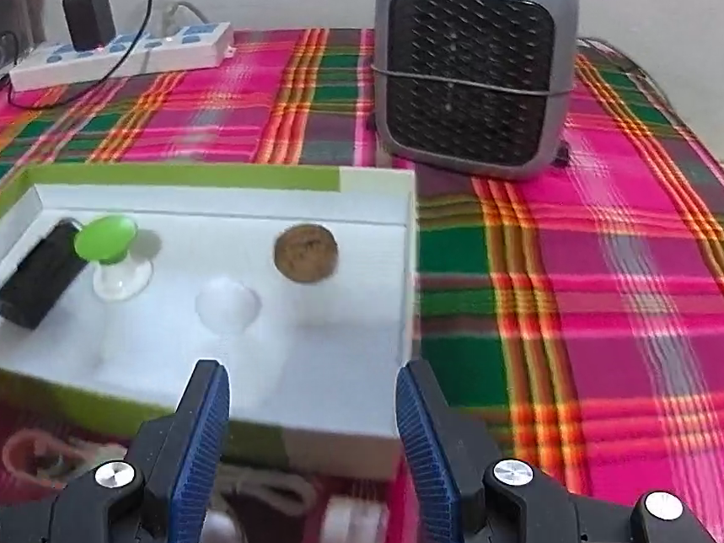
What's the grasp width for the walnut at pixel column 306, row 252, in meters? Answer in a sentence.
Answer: The real width of the walnut at pixel column 306, row 252 is roughly 0.030 m.
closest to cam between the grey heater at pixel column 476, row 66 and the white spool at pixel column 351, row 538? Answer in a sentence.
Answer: Of the grey heater at pixel column 476, row 66 and the white spool at pixel column 351, row 538, the shallower in depth is the white spool.
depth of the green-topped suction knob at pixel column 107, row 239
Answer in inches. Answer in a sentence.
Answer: Looking through the camera, the green-topped suction knob at pixel column 107, row 239 is about 9.3 in away.
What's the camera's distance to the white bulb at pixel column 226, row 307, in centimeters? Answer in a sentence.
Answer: Looking through the camera, the white bulb at pixel column 226, row 307 is about 21.6 cm away.
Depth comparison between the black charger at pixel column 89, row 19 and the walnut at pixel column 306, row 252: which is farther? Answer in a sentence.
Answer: Measured from the camera, the farther of the black charger at pixel column 89, row 19 and the walnut at pixel column 306, row 252 is the black charger.
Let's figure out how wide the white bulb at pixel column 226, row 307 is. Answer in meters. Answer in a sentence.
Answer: Width-wise, the white bulb at pixel column 226, row 307 comes in at 0.027 m.
